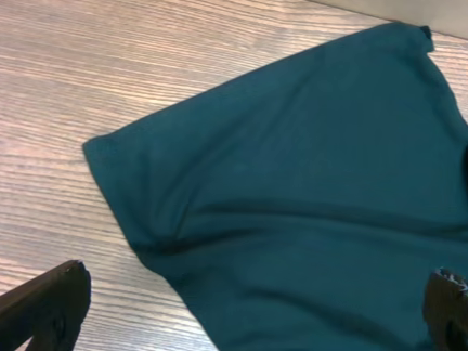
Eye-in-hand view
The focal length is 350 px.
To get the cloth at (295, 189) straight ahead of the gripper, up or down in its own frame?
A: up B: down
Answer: B
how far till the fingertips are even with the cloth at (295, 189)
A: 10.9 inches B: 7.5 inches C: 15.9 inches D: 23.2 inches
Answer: A
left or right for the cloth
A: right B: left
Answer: A
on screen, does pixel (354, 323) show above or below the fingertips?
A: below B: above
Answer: A
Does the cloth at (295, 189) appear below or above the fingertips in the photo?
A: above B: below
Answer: A
